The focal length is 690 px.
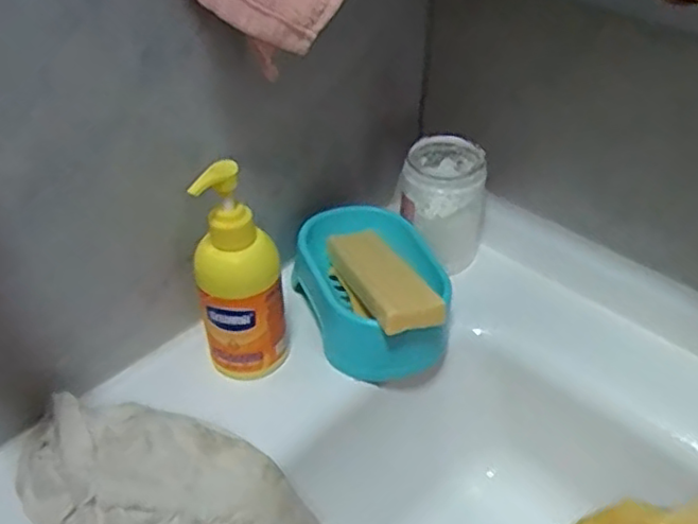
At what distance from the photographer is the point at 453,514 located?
585 millimetres

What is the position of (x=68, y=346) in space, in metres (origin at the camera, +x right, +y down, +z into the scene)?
(-0.198, 0.060, 0.496)

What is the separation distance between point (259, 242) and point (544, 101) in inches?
10.63

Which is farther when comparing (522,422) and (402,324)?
(522,422)

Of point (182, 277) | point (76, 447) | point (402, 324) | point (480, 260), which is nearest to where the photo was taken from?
point (76, 447)

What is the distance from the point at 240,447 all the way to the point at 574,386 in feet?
0.961

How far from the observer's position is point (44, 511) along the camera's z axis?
43.9 centimetres

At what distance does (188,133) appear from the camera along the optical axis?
1.629ft

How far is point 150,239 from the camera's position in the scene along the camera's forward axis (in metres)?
0.501

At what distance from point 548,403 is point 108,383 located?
363 mm

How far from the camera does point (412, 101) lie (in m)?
0.655

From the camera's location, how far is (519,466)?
0.586 m

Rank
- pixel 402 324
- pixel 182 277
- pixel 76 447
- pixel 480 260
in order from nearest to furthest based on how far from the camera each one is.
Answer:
pixel 76 447
pixel 402 324
pixel 182 277
pixel 480 260

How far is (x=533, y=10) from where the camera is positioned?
0.566 m

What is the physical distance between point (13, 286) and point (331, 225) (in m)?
0.258

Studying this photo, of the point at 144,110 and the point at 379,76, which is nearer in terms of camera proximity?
the point at 144,110

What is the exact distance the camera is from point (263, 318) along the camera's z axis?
50.8 cm

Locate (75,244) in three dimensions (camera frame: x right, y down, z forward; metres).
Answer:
(-0.177, -0.011, 0.458)

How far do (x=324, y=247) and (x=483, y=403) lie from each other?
0.194 metres

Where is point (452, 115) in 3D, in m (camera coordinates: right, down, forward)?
(0.099, -0.139, 0.661)

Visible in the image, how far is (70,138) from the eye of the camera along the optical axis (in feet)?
1.397

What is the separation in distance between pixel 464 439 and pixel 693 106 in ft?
1.063

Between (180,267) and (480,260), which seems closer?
(180,267)
